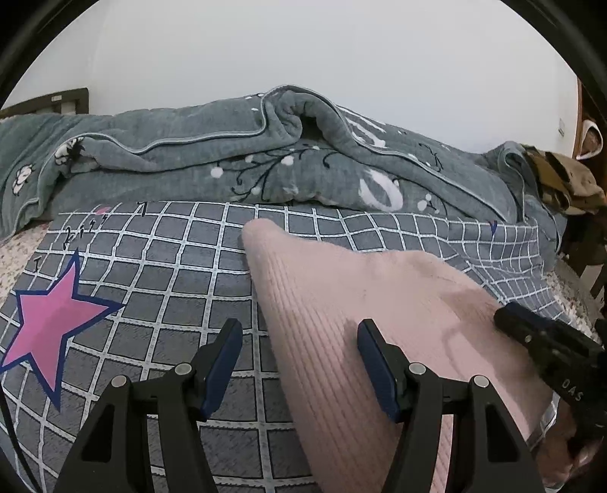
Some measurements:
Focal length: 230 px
What is the depth value of the rumpled grey-green blanket @ (265, 159), in cm? Return JSON. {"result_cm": 33.2}
The pink ribbed knit garment @ (341, 303) from the grey checked bedsheet @ (170, 273), distance, in cm? Return JSON. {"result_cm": 17.3}
quick q: the pink ribbed knit garment @ (341, 303) under 7.6 centimetres from the cam? Return JSON. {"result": false}
Distance, the rumpled grey-green blanket @ (265, 159) to pixel (208, 366), in cm? Return JSON. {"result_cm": 32.4}
Depth to the grey checked bedsheet @ (170, 273), please. Give it in cm. Return JSON. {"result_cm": 21.4}
